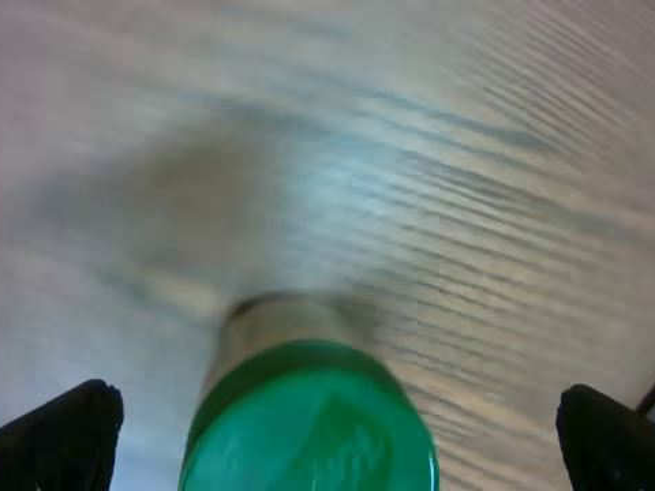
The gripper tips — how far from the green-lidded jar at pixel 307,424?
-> 1.1 cm
